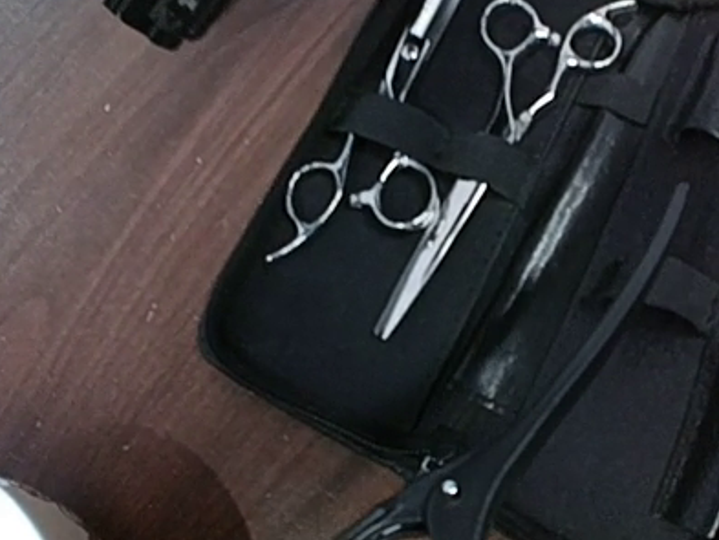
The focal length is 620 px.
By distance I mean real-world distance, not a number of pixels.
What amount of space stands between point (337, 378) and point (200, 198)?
10.0 centimetres

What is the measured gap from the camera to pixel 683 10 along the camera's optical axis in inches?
8.39

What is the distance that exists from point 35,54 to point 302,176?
215mm

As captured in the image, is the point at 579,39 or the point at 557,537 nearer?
the point at 557,537

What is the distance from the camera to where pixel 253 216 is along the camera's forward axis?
22.9cm

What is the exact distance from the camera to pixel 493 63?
228mm

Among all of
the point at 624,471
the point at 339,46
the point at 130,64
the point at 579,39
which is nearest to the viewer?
the point at 624,471

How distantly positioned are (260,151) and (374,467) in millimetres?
135

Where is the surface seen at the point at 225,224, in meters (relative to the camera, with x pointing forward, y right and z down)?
(0.247, -0.054, -0.019)

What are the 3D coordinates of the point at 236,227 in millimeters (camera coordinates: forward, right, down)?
(245, -49, -17)

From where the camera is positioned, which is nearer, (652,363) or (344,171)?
(652,363)

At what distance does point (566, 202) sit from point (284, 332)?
0.109 m

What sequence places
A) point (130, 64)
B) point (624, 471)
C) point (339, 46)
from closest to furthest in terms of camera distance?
point (624, 471), point (339, 46), point (130, 64)

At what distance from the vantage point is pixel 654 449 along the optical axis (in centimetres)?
14.5

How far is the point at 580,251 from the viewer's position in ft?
0.638

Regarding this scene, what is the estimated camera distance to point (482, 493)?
0.296ft

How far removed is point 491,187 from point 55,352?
19.7 centimetres

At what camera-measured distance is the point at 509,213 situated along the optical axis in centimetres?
20.8

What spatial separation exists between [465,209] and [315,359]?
0.241 ft

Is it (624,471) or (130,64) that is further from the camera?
(130,64)

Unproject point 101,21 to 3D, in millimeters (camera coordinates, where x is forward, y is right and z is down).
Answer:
(311, -149, -138)

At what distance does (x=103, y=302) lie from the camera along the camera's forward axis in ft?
0.826

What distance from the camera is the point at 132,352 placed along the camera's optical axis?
24.1cm
